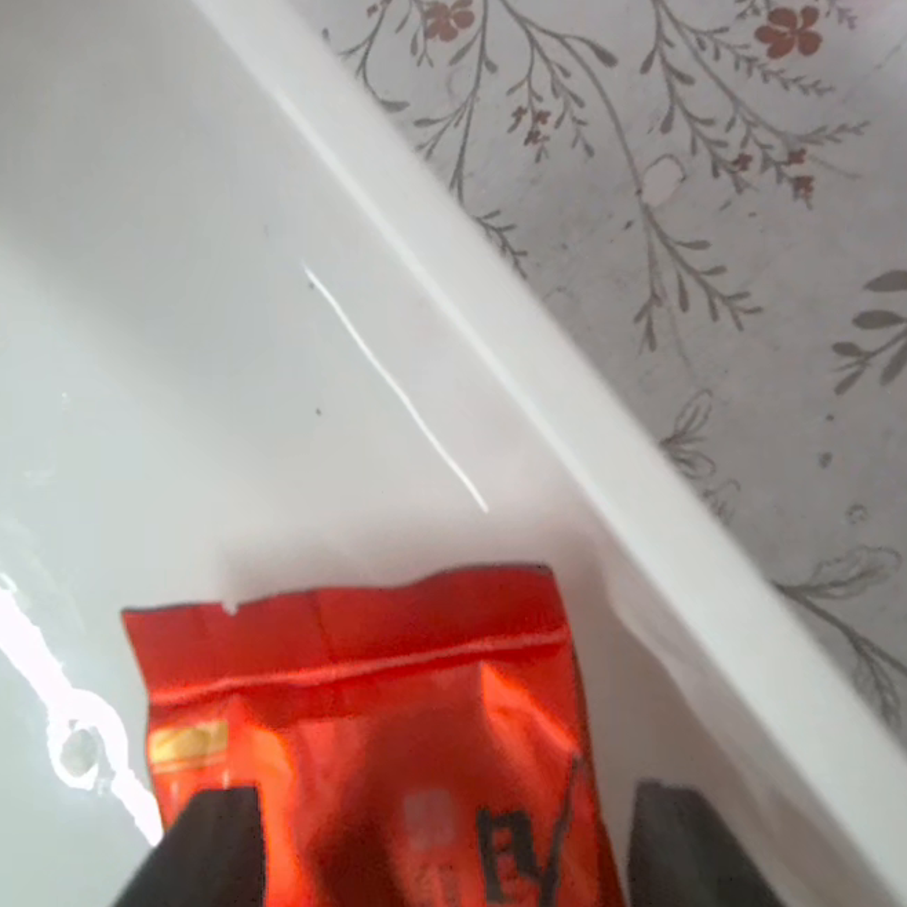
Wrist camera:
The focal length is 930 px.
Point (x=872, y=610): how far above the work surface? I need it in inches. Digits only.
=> 0.0
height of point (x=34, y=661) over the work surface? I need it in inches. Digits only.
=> 2.3
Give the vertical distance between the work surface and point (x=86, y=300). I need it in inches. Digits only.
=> 3.0
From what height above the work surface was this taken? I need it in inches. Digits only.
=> 6.2
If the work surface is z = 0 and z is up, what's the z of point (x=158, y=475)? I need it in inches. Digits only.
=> 2.5
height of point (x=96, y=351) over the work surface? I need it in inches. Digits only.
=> 2.9
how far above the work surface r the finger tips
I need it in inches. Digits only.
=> 2.3
